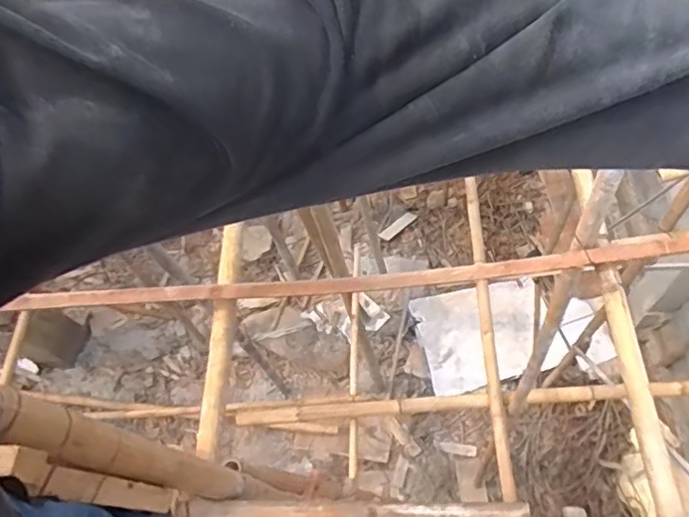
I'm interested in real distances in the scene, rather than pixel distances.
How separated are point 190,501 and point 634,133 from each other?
132.3 cm

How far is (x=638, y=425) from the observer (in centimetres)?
129.4

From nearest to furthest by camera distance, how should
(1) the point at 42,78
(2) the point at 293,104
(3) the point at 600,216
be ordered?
(1) the point at 42,78 < (2) the point at 293,104 < (3) the point at 600,216

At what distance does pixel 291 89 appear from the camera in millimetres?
200

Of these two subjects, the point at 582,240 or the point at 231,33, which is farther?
the point at 582,240

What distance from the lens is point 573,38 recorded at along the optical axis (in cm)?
19.9

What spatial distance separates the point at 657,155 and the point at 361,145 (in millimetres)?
127

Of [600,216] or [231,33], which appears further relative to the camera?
[600,216]

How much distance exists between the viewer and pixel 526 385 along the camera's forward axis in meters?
2.589

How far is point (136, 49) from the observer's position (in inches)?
7.36

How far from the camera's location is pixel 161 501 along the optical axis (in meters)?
1.069

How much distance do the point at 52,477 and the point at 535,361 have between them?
1.840 metres

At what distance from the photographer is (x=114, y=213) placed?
8.37 inches

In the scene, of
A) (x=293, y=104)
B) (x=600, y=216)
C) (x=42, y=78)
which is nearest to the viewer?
(x=42, y=78)

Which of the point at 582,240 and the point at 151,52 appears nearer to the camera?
the point at 151,52

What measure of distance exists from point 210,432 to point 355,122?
1338 millimetres

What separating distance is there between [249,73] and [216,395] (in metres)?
1.375

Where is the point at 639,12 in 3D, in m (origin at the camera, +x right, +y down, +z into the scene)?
(0.105, -0.088, 0.195)

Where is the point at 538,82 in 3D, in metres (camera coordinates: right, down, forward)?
(0.072, -0.065, 0.209)

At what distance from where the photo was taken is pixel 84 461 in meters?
0.843

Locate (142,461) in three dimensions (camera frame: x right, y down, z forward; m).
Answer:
(-0.313, 0.317, 0.984)

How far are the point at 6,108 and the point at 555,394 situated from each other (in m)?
2.853

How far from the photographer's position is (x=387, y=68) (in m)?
0.208
